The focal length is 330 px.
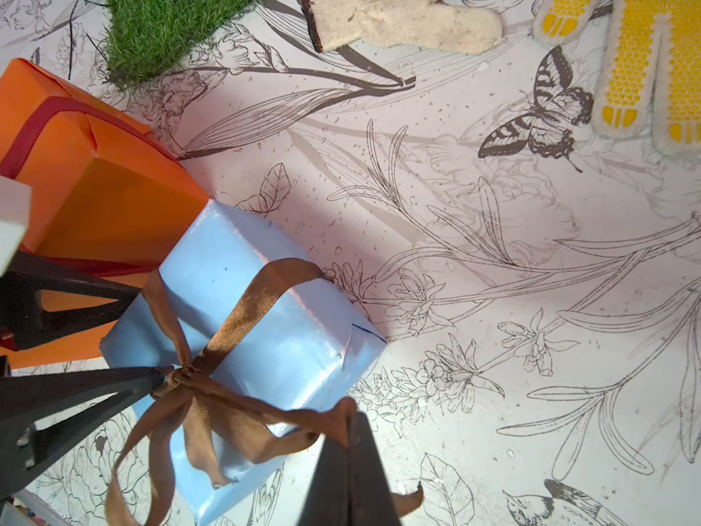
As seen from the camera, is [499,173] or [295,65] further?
[295,65]

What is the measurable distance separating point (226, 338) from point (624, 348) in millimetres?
242

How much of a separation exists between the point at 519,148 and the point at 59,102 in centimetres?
32.9

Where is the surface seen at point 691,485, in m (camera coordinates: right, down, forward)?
(0.191, 0.115, 0.190)

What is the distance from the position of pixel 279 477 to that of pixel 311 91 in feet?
0.99

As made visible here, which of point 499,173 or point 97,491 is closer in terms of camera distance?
point 499,173

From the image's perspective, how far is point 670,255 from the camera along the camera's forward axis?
0.20 m

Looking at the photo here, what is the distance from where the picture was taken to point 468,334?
9.11 inches

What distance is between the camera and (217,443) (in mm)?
178

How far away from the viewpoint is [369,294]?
0.836 feet

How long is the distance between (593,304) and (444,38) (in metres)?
0.21

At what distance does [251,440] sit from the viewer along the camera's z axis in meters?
0.17

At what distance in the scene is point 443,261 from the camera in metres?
0.24

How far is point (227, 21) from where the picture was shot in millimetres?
329

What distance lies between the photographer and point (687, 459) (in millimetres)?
192

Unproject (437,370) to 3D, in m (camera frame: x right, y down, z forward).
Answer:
(0.061, 0.070, 0.235)

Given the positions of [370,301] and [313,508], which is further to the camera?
[370,301]

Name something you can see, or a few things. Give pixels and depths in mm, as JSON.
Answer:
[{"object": "orange box", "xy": [105, 199], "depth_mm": 222}]
